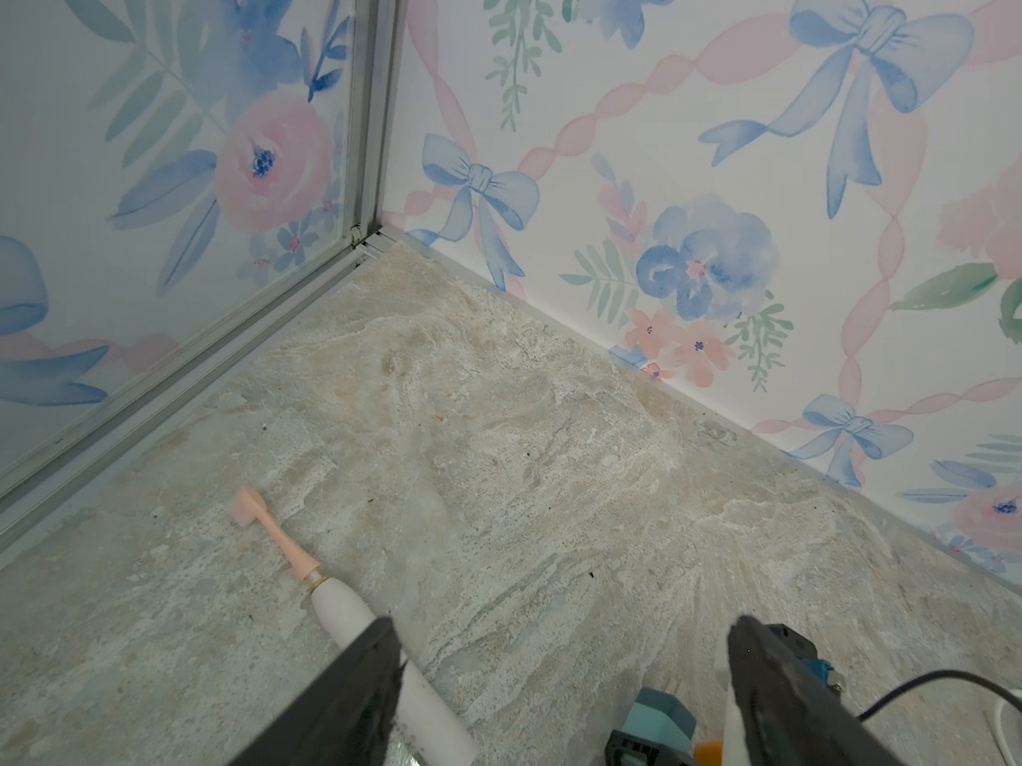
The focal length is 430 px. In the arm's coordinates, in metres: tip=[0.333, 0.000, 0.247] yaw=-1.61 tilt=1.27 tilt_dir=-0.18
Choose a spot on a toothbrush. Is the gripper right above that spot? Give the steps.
Toothbrush: at (437, 738)
Where the gripper would land: (401, 757)
Error right in the picture ≈ 0.018 m
Error up in the picture ≈ 0.009 m
Picture right, in the arm's axes = (cos(yaw), sin(yaw)) = (cos(-1.61), sin(-1.61)) = (-0.039, -0.999)
Picture up, in the arm's axes = (-sin(yaw), cos(yaw)) = (0.999, -0.039)
Move = error right × picture right + error up × picture up = 0.018 × (-0.039, -0.999) + 0.009 × (0.999, -0.039) = (0.008, -0.018) m
Target = tip + move = (0.333, 0.000) + (0.008, -0.018) = (0.341, -0.018) m
Distance to move = √(0.008² + (-0.018)²) = 0.01970 m
Lined up (within 0.02 m)? 0.01970 < 0.02, so yes
